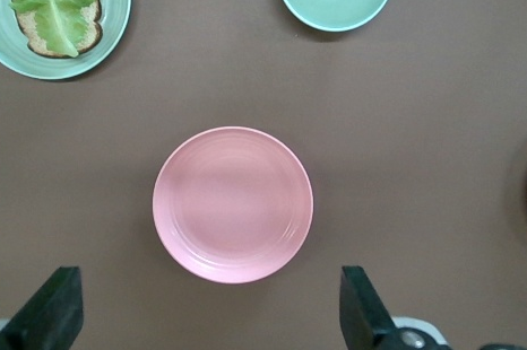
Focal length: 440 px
tool tip to the pink plate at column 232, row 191 along axis:
39.6cm
